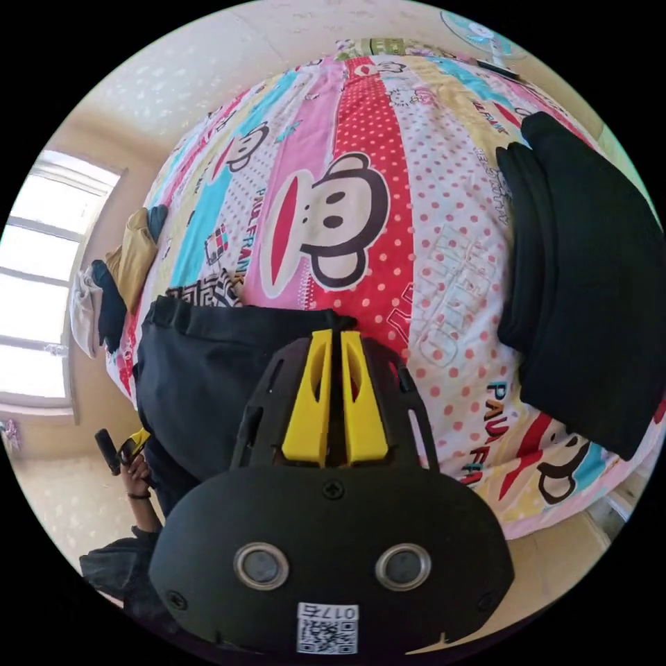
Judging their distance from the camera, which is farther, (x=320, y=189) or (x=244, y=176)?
(x=244, y=176)

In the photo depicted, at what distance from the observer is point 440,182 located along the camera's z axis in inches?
6.25

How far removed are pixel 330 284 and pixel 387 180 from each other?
0.149 meters

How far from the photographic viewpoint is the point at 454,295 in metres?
0.153

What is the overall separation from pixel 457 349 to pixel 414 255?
0.096 meters

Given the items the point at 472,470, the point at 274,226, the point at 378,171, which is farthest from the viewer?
the point at 274,226

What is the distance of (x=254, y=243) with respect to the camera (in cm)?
25.2

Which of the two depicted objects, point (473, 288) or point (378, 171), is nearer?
point (473, 288)

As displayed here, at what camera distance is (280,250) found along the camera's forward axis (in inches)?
9.01

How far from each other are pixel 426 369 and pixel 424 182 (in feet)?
0.683

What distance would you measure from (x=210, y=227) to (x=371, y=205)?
0.999 feet

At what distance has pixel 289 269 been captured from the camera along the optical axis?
0.219 m

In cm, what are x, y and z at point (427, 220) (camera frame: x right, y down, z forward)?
(9.7, -12.3, 16.5)

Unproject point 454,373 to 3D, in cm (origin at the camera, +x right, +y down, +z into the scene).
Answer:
(10.2, 2.8, 14.3)

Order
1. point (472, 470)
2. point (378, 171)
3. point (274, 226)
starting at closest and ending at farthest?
point (472, 470), point (378, 171), point (274, 226)

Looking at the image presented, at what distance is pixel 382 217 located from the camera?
0.593 ft

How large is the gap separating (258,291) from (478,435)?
11.34 inches

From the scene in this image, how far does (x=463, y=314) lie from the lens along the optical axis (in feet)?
0.486

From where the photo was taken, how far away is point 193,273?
0.292m

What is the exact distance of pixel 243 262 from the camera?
10.01 inches

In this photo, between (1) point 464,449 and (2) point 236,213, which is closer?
(1) point 464,449

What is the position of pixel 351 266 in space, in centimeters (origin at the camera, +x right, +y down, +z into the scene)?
(1.8, -7.5, 18.9)

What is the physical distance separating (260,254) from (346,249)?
127mm
